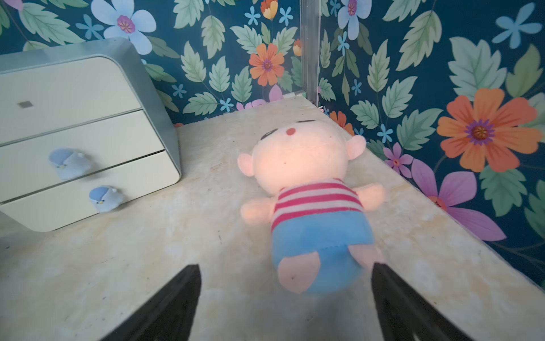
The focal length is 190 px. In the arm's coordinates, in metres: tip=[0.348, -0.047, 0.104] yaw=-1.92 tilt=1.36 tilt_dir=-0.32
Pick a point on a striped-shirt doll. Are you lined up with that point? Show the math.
Striped-shirt doll: at (312, 189)
Spot straight below the gripper: (291, 332)
Offset right in the image ≈ 0.027 m
Offset up in the image ≈ 0.080 m
Image right, in the arm's axes = (cos(yaw), sin(yaw)) = (cos(-1.92), sin(-1.92)) = (-0.342, -0.940)
Image up, in the arm's axes = (-sin(yaw), cos(yaw)) = (0.940, -0.342)
Move = offset right × image right + offset up × image up = 0.027 × (-0.342, -0.940) + 0.080 × (0.940, -0.342) = (0.066, -0.053) m
Target = tip + move = (0.348, -0.047) + (0.066, -0.053) = (0.414, -0.100) m
Distance to move = √(0.066² + (-0.053)²) = 0.085 m
Lined up (within 0.02 m)? 0.085 ≥ 0.02, so no
